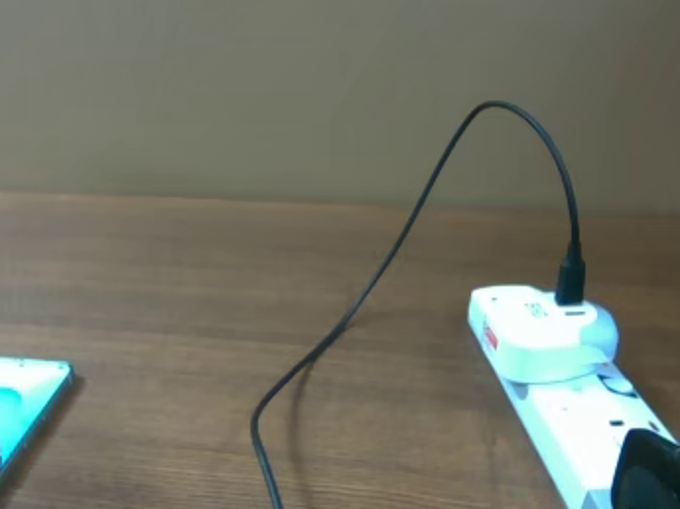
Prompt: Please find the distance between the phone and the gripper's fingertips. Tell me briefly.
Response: I'd put it at 33.3 cm.

